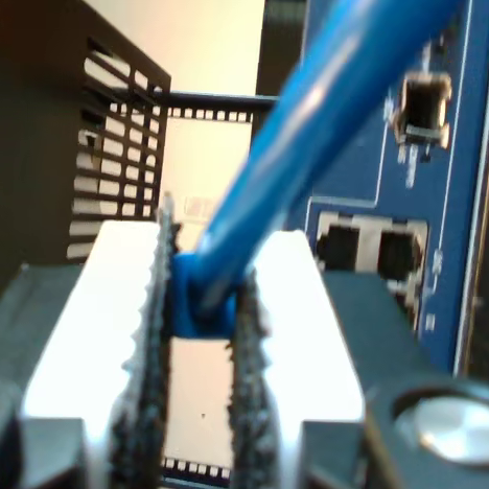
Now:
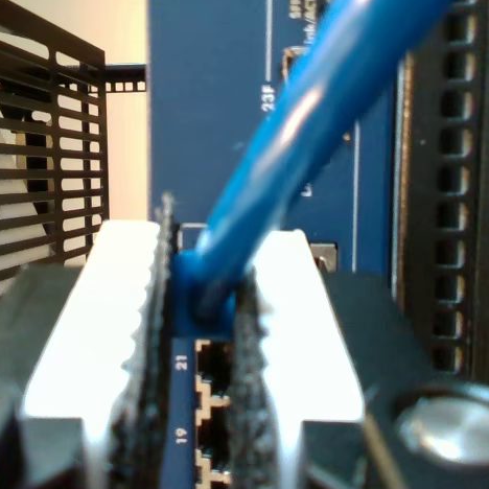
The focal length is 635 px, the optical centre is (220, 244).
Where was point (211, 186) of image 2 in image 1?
[338, 173]
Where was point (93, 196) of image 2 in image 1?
[145, 206]
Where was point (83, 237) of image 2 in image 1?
hidden
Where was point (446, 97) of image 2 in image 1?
out of view
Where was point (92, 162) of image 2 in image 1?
[147, 174]
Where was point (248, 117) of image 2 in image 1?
[371, 125]
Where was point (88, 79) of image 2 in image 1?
[153, 97]
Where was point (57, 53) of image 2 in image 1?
[136, 72]
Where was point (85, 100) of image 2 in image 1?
[148, 116]
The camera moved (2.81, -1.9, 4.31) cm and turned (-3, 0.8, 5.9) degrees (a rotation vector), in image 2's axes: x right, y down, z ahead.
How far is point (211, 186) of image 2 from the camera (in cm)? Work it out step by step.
Match in image 1: (338, 173)
Lens distortion: small
With the camera's turn undone = (338, 173) rotated by (3, -0.8, -5.9) degrees = (320, 128)
Disparity in x = 320 - 211 = 109 px
Pixels from centre = 320 - 220 = 100 px
Depth = (focal length × move right - pixels from centre × move ahead) / disparity = (635 × 2.81 - 100 × 4.31) / 109 = (1784.35 - 431) / 109 = 1353.35 / 109 = 12.4 cm
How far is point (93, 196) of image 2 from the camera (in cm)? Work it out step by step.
Match in image 1: (145, 206)
Lens distortion: small
With the camera's turn undone = (145, 206) rotated by (3, -0.8, -5.9) degrees = (130, 181)
Disparity in x = 130 - 93 = 37 px
Pixels from centre = 130 - 220 = -90 px
Depth = (focal length × move right - pixels from centre × move ahead) / disparity = (635 × 2.81 - (-90) × 4.31) / 37 = (1784.35 - (-387.9)) / 37 = 2172.25 / 37 = 58.7 cm
